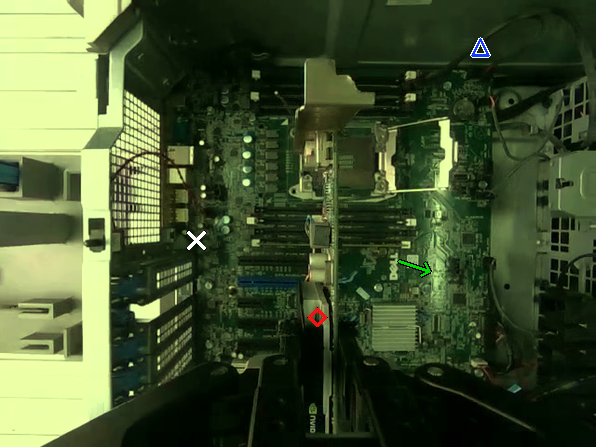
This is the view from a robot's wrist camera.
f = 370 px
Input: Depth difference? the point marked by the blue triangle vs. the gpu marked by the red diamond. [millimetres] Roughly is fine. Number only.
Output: 164
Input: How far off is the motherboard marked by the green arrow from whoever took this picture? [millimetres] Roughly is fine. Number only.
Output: 353
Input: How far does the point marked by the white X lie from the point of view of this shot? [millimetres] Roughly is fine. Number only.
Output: 361
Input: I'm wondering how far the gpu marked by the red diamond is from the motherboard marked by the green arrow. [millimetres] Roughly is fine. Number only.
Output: 241
